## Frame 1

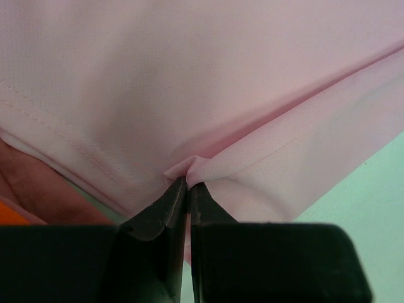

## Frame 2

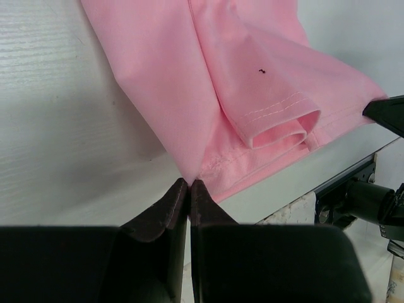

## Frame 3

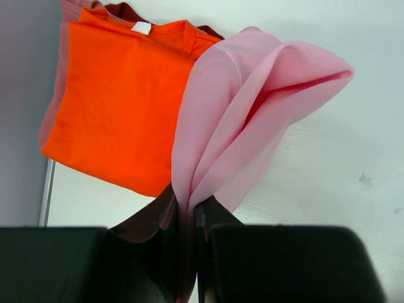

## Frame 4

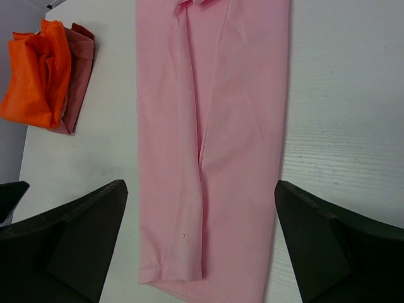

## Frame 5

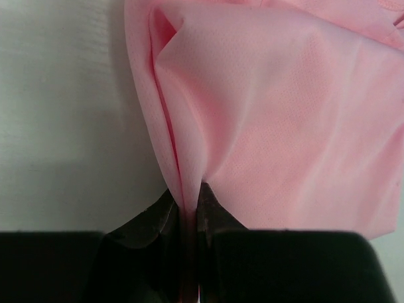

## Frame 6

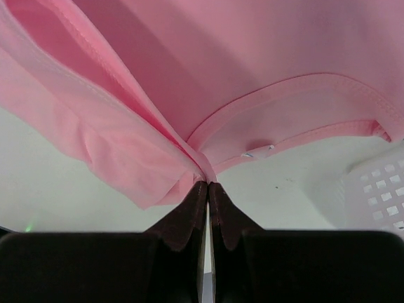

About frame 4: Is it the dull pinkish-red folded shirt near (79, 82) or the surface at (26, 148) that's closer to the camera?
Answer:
the dull pinkish-red folded shirt near (79, 82)
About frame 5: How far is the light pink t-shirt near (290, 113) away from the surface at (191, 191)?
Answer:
3.5 inches
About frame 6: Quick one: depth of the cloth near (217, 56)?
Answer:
7.0 inches
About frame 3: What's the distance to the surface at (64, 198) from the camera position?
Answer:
17.0 inches
